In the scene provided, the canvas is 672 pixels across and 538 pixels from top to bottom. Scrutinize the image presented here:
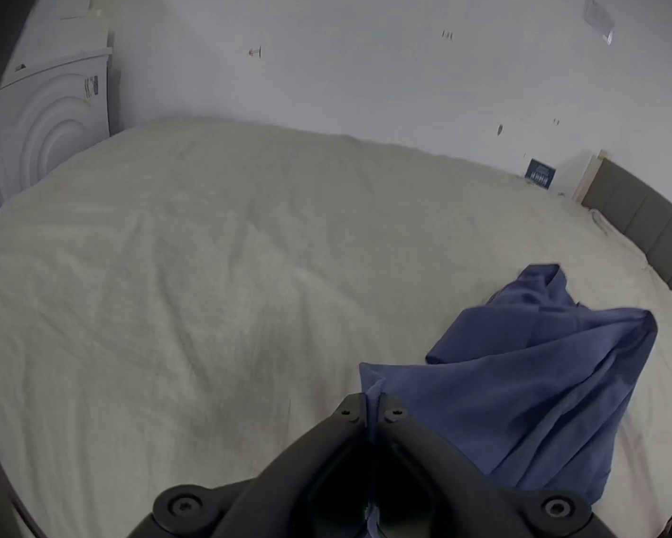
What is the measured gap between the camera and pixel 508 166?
38.57 inches

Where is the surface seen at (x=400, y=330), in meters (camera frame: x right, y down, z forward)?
(0.062, 0.059, 0.250)

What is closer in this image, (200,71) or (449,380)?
(449,380)

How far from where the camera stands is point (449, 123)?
0.89 m

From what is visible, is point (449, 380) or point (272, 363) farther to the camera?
point (272, 363)

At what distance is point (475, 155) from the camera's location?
95.9 centimetres

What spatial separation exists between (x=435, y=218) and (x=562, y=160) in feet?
3.64

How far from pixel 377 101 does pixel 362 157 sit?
0.38 meters

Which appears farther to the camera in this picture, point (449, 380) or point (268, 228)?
point (268, 228)

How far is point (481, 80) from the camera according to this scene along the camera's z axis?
2.496 ft

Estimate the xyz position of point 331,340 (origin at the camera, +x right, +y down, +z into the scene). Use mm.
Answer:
(-5, 62, 232)

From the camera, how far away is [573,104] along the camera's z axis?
2.393ft

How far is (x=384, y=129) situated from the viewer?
91.6cm

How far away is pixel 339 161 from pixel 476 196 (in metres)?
0.34

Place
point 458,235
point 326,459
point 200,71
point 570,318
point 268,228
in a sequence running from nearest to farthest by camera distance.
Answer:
point 326,459, point 570,318, point 268,228, point 458,235, point 200,71

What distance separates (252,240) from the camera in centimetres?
31.4

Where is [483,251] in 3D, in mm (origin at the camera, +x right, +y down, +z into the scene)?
(234, -30, 386)

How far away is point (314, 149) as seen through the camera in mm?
643

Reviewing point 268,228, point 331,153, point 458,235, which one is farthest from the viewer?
point 331,153

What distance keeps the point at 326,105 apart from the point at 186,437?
1007 millimetres

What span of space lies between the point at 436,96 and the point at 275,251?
917 mm

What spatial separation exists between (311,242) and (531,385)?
275mm

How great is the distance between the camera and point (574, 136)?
82.7cm
